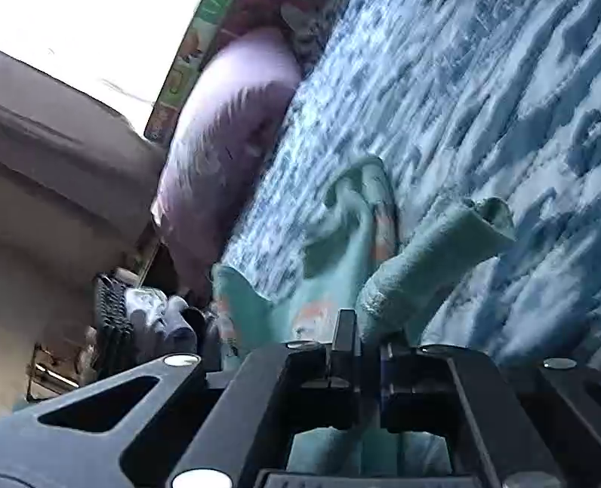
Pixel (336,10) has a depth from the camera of 1.644 meters.
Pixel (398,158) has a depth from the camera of 0.413 meters.
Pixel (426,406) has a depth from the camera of 0.091 meters.
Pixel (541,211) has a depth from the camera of 0.198 meters.
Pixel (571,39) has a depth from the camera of 0.235 meters.
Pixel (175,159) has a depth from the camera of 1.510 meters.
